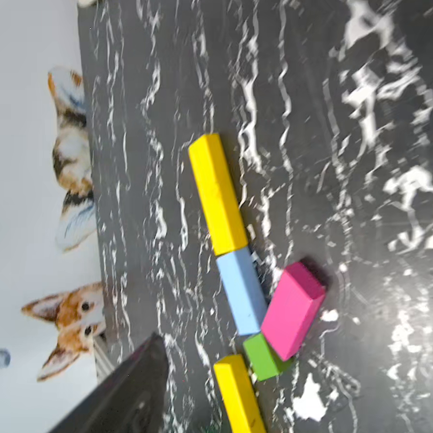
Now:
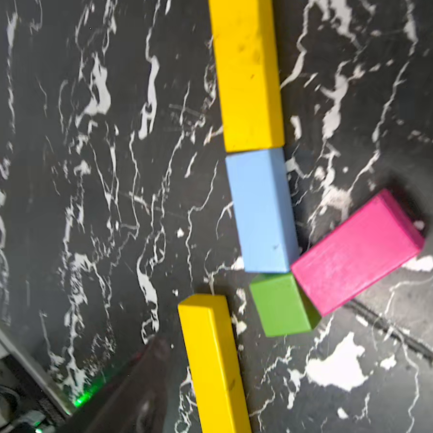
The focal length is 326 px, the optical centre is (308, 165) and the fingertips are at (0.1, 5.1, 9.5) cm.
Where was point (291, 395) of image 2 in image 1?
[290, 430]
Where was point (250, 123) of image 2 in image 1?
[222, 236]
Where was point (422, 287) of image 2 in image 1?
[336, 333]
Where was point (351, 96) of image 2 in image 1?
[271, 208]
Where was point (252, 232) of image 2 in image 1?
[237, 306]
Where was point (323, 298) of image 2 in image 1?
[280, 347]
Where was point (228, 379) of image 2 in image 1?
[248, 418]
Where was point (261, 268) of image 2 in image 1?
[246, 331]
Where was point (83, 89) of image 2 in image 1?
[153, 223]
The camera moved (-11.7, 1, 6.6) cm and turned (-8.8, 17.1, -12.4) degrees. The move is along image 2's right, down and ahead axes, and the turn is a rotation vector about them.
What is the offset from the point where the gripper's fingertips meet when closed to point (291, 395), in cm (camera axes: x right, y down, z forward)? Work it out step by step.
Same point in image 1: (290, 430)
Lens distortion: small
Corrected for the turn = (290, 430) rotated by (8.8, -17.1, 12.4) degrees = (144, 354)
Shift in x = 144 - 291 = -147 px
Pixels from centre = 144 - 308 = -164 px
Depth = (focal length * move right - pixels from centre * move ahead) / shift = (326 * (-11.7) - (-164) * 6.6) / (-147) = (-3814.2 - (-1082.4)) / (-147) = -2731.8 / (-147) = 18.6 cm
Right of the camera: about -0.9 cm
Down from the camera: about 12.3 cm
Offset = (right, down, depth) - fingertips = (-0.9, 12.3, 18.6) - (0.1, 5.1, 9.5) = (-1.0, 7.2, 9.1) cm
Would closing now pinch that exact spot? no
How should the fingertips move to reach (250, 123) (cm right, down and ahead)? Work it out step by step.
Same point in image 1: (222, 236)
Lens distortion: small
Corrected for the turn = (222, 236) rotated by (8.8, -17.1, 12.4) degrees = (99, 157)
Shift in x = 99 - 250 = -151 px
Pixels from centre = 99 - 308 = -209 px
Depth = (focal length * move right - pixels from centre * move ahead) / shift = (326 * (-11.7) - (-209) * 6.6) / (-151) = (-3814.2 - (-1379.4)) / (-151) = -2434.8 / (-151) = 16.1 cm
Right of the camera: about -2.8 cm
Down from the camera: about -1.9 cm
Offset = (right, down, depth) - fingertips = (-2.8, -1.9, 16.1) - (0.1, 5.1, 9.5) = (-2.9, -7.0, 6.6) cm
Would closing now pinch that exact spot? no
